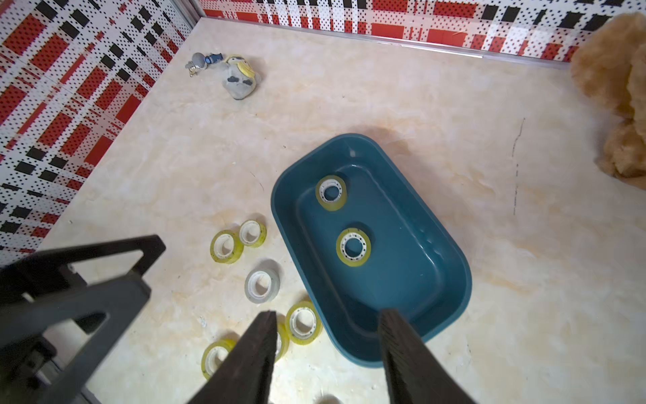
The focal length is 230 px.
* **measured depth of the yellowish roll @ (301, 335):** 30.2cm
* **the yellowish roll @ (301, 335) sideways correction:** left by 3.0cm
* **the yellowish roll @ (301, 335) vertical alignment error from the tool axis, hand camera:** down by 19.8cm
